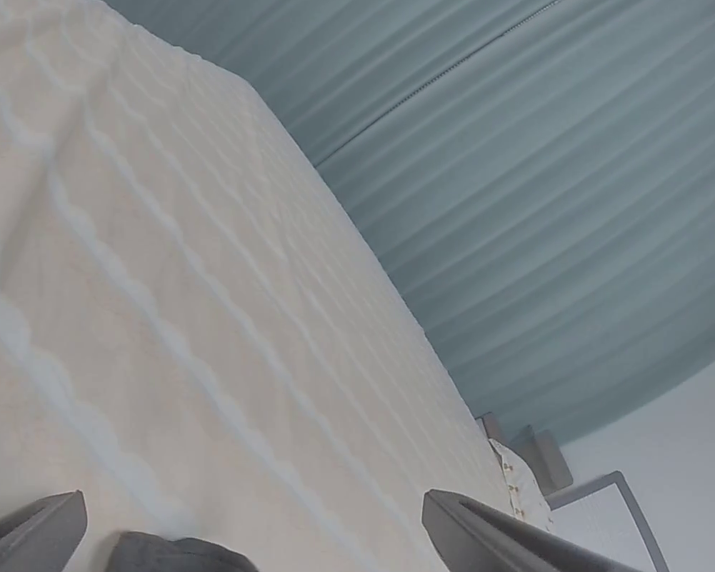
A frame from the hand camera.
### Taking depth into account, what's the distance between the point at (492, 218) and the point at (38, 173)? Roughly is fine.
1430 millimeters

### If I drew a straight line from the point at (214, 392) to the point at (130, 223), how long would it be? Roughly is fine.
119 millimeters

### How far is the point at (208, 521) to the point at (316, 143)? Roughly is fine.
1350 millimeters

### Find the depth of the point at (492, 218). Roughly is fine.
1395 millimeters

